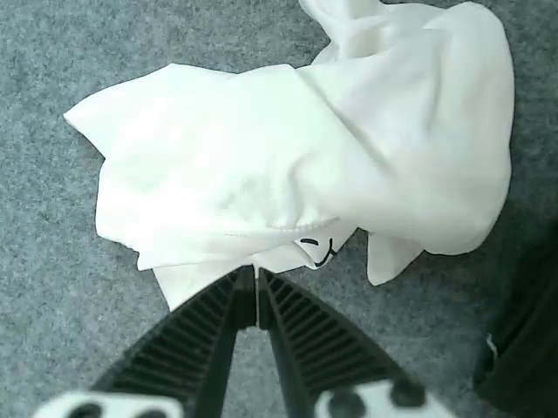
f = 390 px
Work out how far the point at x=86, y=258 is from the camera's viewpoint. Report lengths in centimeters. 24.8 cm
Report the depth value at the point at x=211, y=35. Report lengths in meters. 0.245 m
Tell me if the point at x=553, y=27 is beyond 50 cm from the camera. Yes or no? no
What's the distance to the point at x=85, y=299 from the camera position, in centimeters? 24.6 cm
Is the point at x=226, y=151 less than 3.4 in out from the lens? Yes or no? no
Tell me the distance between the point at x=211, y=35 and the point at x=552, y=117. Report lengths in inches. 7.9 in
